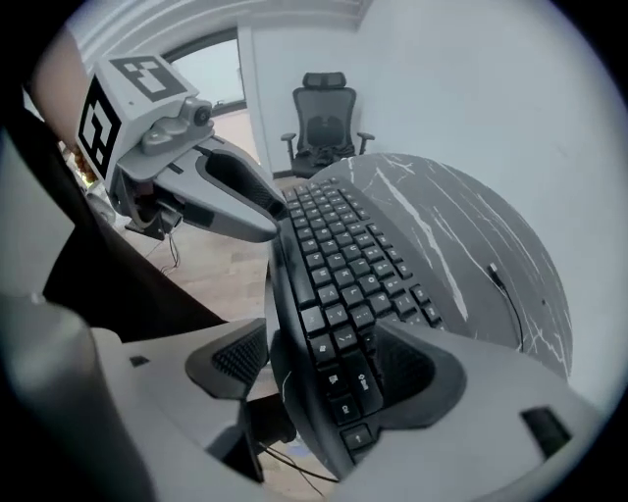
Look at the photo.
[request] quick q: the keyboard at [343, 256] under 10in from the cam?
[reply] Yes.
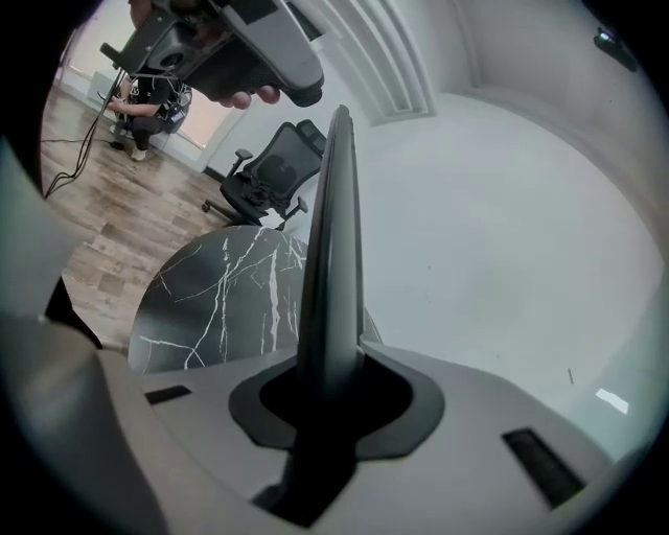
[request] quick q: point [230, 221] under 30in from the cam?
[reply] No.
